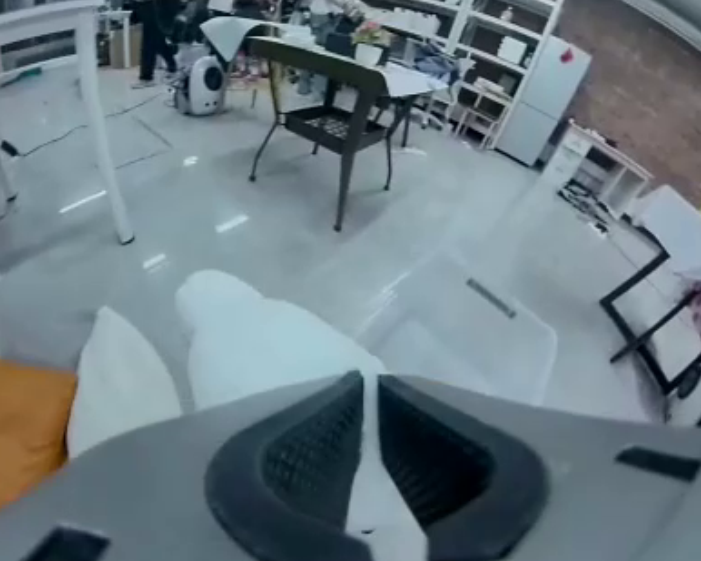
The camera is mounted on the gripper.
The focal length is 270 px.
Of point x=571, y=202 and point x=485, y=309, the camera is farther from point x=571, y=202.
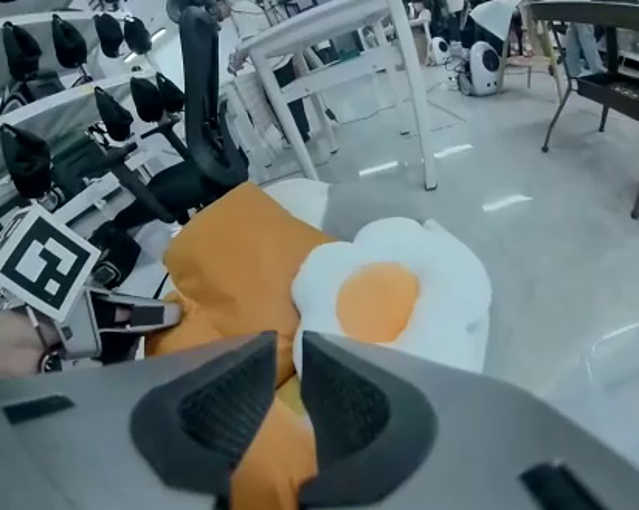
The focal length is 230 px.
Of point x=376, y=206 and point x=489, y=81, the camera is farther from point x=489, y=81.
